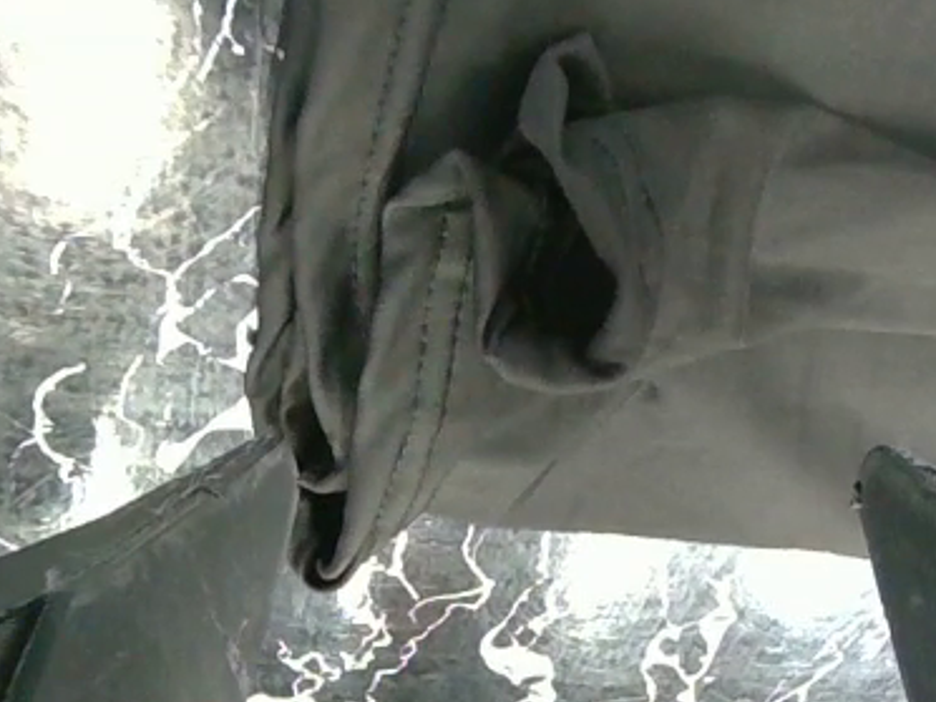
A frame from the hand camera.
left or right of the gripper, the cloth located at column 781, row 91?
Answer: right
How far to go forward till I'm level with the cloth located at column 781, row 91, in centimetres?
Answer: 7.1cm
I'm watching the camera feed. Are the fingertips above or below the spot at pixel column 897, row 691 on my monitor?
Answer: above
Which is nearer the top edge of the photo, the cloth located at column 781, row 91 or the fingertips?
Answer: the cloth located at column 781, row 91
